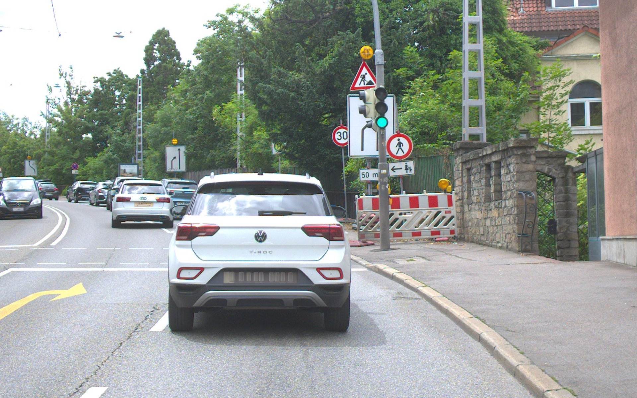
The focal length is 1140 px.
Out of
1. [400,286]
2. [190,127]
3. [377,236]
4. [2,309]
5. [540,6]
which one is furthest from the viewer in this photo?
[190,127]

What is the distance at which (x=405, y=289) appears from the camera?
52.7 feet

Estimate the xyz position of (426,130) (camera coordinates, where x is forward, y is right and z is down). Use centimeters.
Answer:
(3019, 293, -171)

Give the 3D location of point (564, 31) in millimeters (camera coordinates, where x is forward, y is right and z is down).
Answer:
(39940, 8730, -5711)

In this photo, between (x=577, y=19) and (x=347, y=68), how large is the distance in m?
11.0

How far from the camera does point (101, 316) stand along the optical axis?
13.0 m

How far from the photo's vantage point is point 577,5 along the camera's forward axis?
136 feet

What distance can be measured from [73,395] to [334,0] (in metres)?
27.8

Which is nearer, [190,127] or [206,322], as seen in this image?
[206,322]

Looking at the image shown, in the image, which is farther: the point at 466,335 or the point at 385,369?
the point at 466,335

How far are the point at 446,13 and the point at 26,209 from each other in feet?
61.9

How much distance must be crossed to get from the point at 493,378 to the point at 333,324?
219cm

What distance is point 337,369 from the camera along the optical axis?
9.51 metres

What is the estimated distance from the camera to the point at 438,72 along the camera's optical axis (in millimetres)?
34441

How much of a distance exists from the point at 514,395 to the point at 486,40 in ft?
73.0

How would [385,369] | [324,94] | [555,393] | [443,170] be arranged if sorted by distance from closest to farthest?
[555,393] < [385,369] < [443,170] < [324,94]

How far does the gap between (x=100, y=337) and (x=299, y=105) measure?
23.7 m

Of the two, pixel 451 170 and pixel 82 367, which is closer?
pixel 82 367

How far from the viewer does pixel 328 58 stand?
35.0 metres

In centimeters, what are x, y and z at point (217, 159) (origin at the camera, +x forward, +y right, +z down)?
(6620, -574, -207)

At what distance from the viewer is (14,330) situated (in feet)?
38.3

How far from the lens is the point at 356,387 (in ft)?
28.6

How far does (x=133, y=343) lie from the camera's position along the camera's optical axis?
10.9 m
